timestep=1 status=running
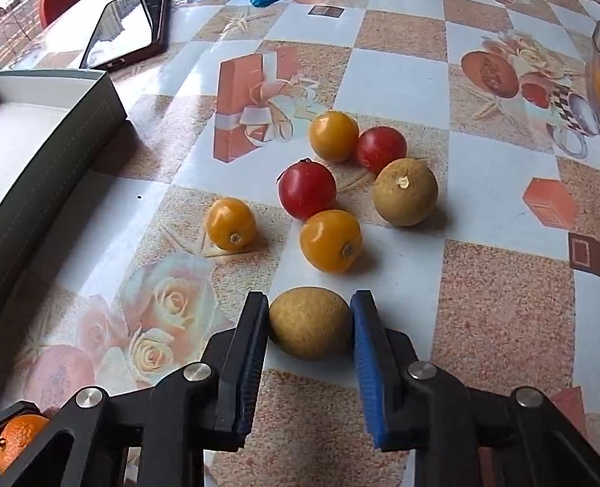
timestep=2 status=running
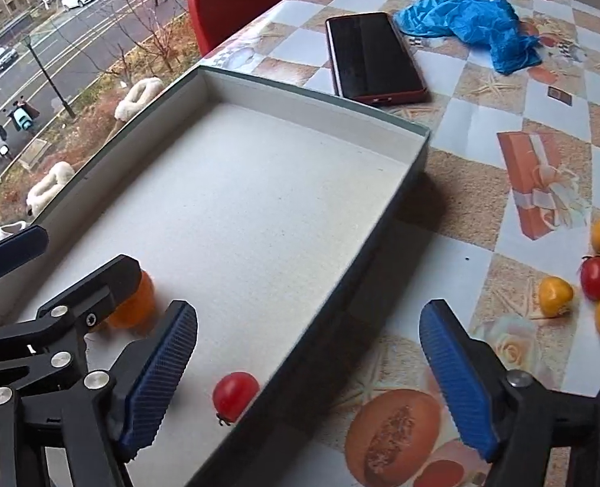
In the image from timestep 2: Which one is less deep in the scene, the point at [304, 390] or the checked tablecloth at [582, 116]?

the point at [304, 390]

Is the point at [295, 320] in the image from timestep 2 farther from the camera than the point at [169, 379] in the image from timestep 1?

yes

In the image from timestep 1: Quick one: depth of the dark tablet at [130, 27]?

around 24.9 centimeters

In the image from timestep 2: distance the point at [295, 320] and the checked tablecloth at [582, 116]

around 28.4 centimeters

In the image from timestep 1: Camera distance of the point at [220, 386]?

around 7.9 centimeters

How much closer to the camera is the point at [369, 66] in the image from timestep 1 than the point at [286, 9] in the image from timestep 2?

18.5 centimeters

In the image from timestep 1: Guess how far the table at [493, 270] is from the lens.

around 13.2 centimeters

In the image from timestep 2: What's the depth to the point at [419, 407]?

around 15.4 centimeters

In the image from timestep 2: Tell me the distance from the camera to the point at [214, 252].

around 21.6 centimeters

